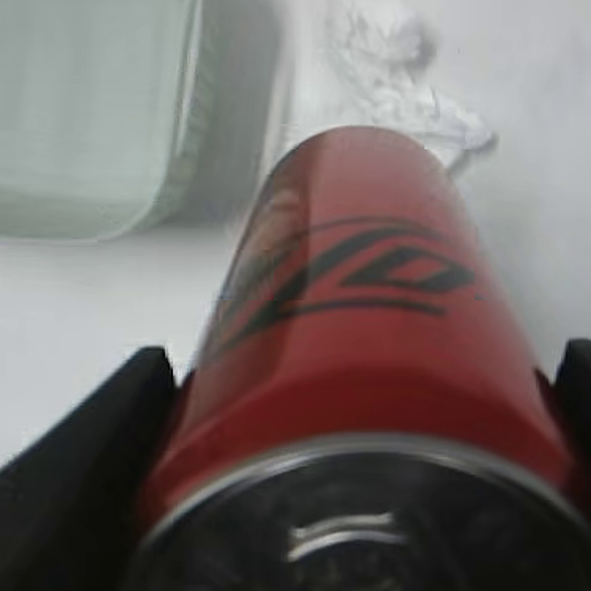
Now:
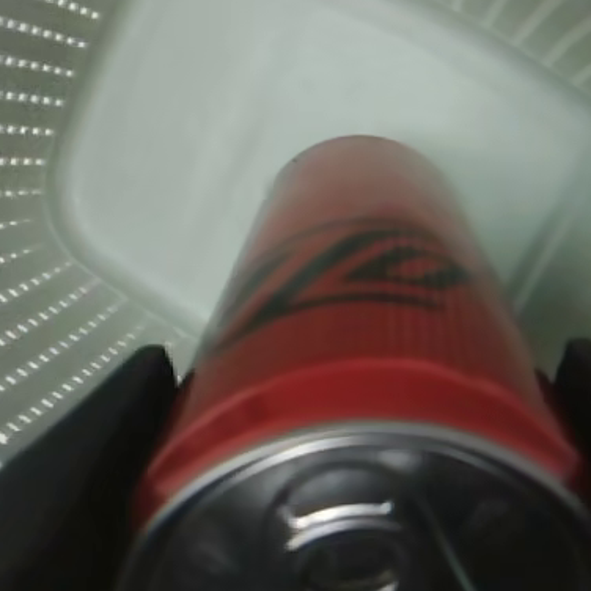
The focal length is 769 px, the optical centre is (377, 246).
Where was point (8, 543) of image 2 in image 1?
on the gripper
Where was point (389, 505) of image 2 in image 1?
moved
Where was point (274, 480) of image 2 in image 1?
moved
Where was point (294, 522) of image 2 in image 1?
moved
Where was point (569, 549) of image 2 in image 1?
on the gripper
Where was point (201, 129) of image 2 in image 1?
out of view
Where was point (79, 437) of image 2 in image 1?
on the gripper
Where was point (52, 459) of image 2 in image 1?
on the gripper
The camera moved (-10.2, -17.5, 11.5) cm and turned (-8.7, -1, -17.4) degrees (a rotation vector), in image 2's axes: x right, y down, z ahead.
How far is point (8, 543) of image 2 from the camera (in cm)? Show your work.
In image 1: it moves with the camera, so can't triangulate
Depth ≈ 7.0 cm
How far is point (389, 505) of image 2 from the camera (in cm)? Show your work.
In image 1: it moved, so can't triangulate
Depth ≈ 7.5 cm
